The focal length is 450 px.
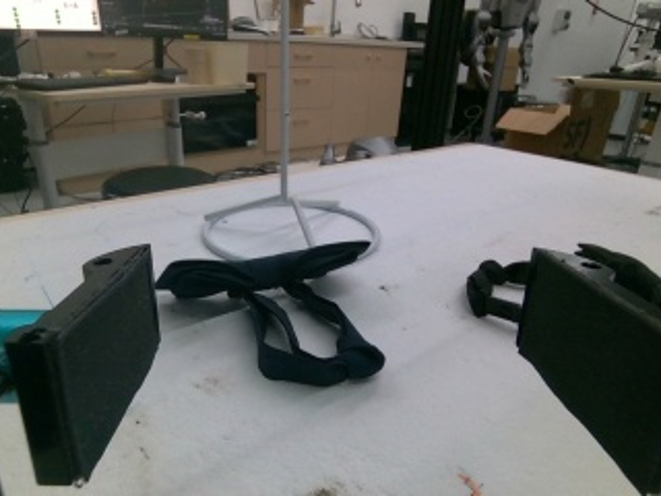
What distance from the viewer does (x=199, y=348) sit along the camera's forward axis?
20.9 cm

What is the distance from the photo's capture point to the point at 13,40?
53.44 inches

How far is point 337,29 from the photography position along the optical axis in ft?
10.315

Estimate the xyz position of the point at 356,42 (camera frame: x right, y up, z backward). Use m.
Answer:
(0.166, 1.365, -2.994)

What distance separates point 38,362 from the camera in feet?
0.188

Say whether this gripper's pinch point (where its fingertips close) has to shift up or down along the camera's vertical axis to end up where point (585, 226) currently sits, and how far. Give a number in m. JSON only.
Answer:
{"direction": "up", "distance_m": 0.026}

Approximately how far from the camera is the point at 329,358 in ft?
0.627

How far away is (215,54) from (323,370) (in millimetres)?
1620

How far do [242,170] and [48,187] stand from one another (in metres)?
1.413

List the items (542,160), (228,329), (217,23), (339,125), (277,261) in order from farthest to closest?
(339,125), (217,23), (542,160), (277,261), (228,329)

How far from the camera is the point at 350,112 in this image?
320.9 cm

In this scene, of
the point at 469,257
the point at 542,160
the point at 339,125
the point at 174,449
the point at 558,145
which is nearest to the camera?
the point at 174,449

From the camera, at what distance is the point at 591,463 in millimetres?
168

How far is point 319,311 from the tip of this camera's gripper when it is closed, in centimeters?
12.9

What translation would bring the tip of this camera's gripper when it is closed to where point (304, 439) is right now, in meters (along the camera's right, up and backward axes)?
(-0.010, -0.064, -0.052)

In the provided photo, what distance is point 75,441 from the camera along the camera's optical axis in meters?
0.062

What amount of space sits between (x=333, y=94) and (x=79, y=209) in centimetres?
289.0

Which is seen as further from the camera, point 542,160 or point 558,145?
point 558,145

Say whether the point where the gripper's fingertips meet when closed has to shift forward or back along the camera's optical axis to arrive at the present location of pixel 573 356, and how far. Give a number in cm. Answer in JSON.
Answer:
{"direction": "back", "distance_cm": 2.8}

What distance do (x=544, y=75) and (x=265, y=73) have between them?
234.7 centimetres

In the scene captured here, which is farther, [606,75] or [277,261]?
[606,75]

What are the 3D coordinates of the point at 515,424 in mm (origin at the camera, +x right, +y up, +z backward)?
(72, -70, -182)

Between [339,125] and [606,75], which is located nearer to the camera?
[606,75]

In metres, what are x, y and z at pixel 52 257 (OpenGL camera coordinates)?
(-0.184, -0.006, -0.282)

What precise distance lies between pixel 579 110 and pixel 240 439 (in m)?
2.383

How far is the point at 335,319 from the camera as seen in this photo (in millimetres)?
232

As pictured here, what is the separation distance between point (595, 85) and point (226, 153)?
1.943 metres
